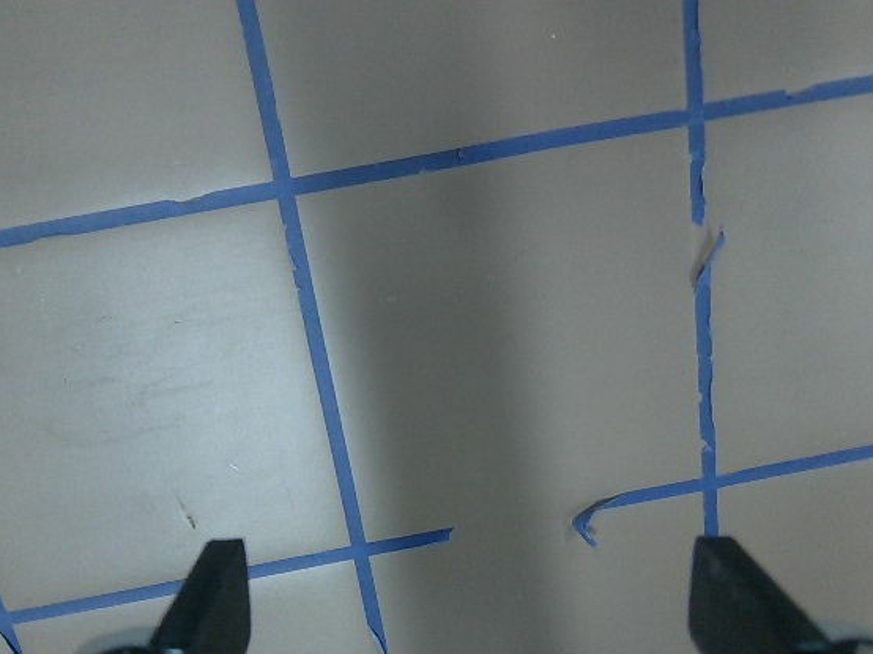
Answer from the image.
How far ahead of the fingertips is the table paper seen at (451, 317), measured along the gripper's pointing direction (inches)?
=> 11.8 inches
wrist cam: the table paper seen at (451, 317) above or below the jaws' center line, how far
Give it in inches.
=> Up 0.5 inches
